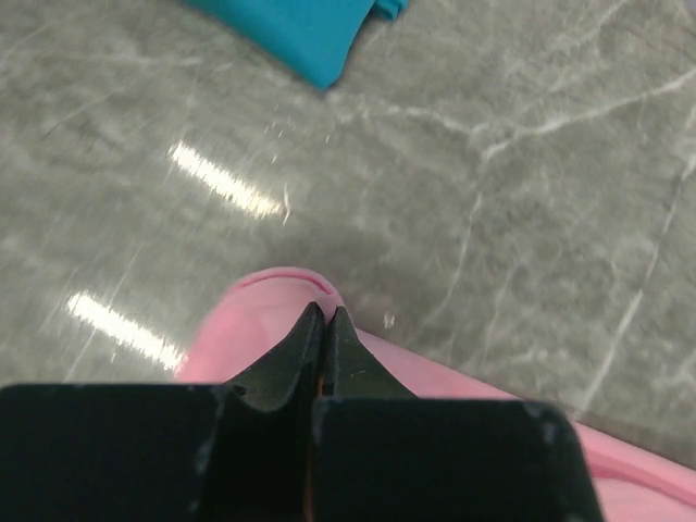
How far off is the spot at pixel x=419, y=321 from whoever took this picture? Report lengths in centimeters. Leave out the unit. 25.5
How far is the spot at pixel x=183, y=76 away from the spot at pixel x=423, y=390? Report lengths in centimeters. Leave out the unit. 22.0
What's the distance to the spot at pixel x=438, y=99 from the camera position? Report lengths in centimeters. Leave out the unit. 24.7
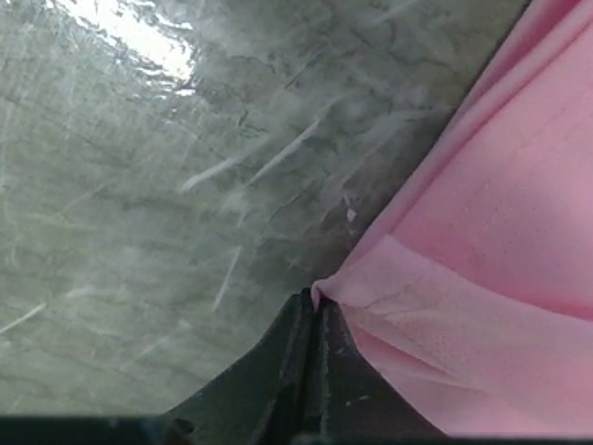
How far off is the spot at pixel x=445, y=177 from whoever took this picture? Report lengths in centimeters. Leave out the unit. 14.2
How far is the spot at pixel x=371, y=15 away from the spot at pixel x=445, y=80? Report lengths in centimeters. Leave out the unit. 2.1
What's the distance to the spot at pixel x=65, y=129 from the camera position? Report lengths in centimeters. Leave out the unit. 13.9
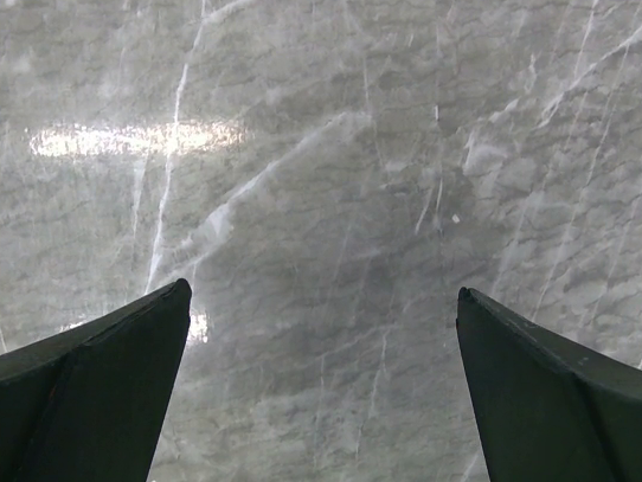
How far off is the spot at pixel x=23, y=339 from whoever took this picture? Report lengths in centimeters. Leave out the unit. 22.6
How far is the spot at pixel x=31, y=142 away from the spot at pixel x=174, y=69? Report lengths in centimeters. Leave out the unit. 7.3
What's the distance to the spot at pixel x=174, y=69 from the camera position? Report lengths in centimeters. Leave out the unit. 21.8
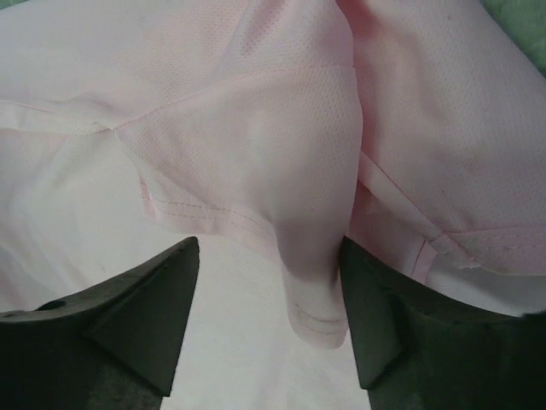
How far off is the spot at pixel x=55, y=292 from whoever took this picture? Report lengths in centimeters. Leave out the unit. 32.5
How far is the spot at pixel x=55, y=292 away from the spot at pixel x=389, y=58? Report lengths in centimeters. Leave out the unit. 35.9
What's the distance to the spot at pixel x=389, y=58 from the camera position? Report lengths in centimeters. Leave out the unit. 12.2
